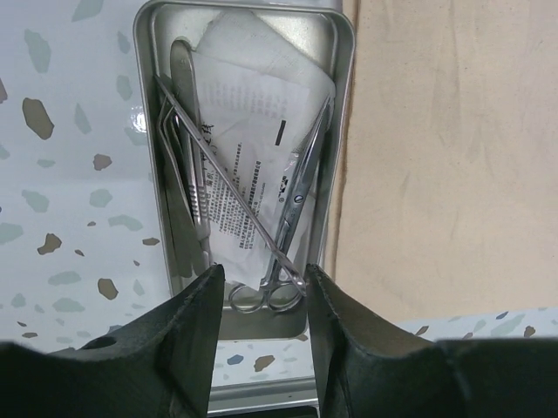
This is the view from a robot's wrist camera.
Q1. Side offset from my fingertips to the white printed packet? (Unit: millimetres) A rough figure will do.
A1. 7 left

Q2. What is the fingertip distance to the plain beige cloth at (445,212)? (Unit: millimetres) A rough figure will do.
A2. 139

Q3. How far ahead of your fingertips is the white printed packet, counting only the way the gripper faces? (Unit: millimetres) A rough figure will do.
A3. 61

